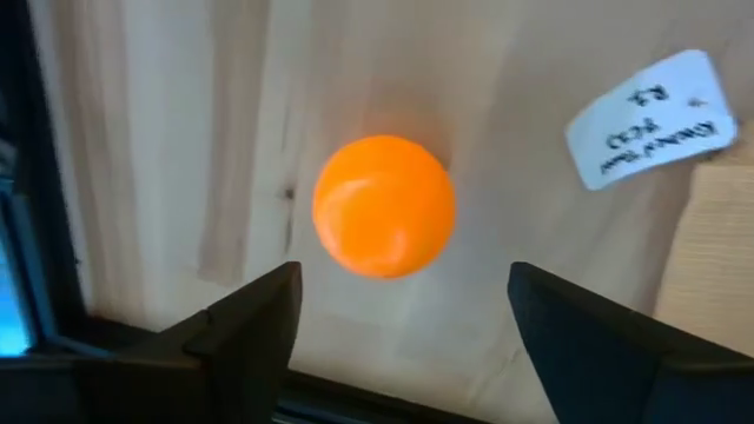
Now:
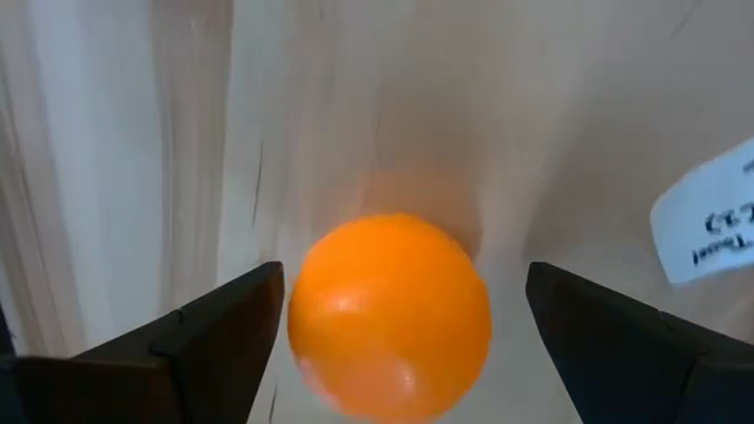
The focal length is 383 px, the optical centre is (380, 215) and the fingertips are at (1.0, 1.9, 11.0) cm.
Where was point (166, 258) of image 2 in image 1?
[211, 184]
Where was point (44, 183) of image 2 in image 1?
[118, 128]
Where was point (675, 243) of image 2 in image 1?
[587, 157]
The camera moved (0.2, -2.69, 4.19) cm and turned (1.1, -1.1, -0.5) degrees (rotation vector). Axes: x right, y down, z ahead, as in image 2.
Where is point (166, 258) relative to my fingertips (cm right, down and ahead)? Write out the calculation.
In image 1: (211, 184)
Lens distortion: small
Corrected for the turn = (211, 184) rotated by (-1.1, 1.1, 0.5) degrees = (220, 190)
Disparity in y = 190 - 258 = -68 px
Pixels from centre = 190 - 215 = -25 px
Depth = (focal length · move down - pixels from centre · move ahead) / disparity = (383 · (-2.69) - (-25) · 4.19) / (-68) = (-1030.27 - (-104.75)) / (-68) = -925.52 / (-68) = 13.6 cm
Right of the camera = (x - centre x) · depth / focal length = (166 - 380) · 13.6 / 383 = -7.6 cm
Down from the camera = (y - centre y) · depth / focal length = (258 - 215) · 13.6 / 383 = 1.5 cm
From the fingertips = (right, down, depth) - fingertips = (-7.6, 1.5, 13.6) - (1.0, 1.9, 11.0) = (-8.6, -0.4, 2.6) cm
Would the fingertips close on that exact spot? no
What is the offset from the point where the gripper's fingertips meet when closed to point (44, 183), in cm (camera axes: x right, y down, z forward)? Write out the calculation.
In image 1: (118, 128)
Lens distortion: small
Corrected for the turn = (118, 128) rotated by (-1.1, 1.1, 0.5) degrees = (130, 135)
Disparity in x = 130 - 44 = 86 px
Pixels from centre = 130 - 380 = -250 px
Depth = (focal length · move right - pixels from centre · move ahead) / disparity = (383 · 0.2 - (-250) · 4.19) / 86 = (76.6 - (-1047.5)) / 86 = 1124.1 / 86 = 13.1 cm
Right of the camera ≈ -11.7 cm
Down from the camera ≈ -1.1 cm
From the fingertips = (right, down, depth) - fingertips = (-11.7, -1.1, 13.1) - (1.0, 1.9, 11.0) = (-12.7, -3.0, 2.1) cm
Would the fingertips close on that exact spot? no
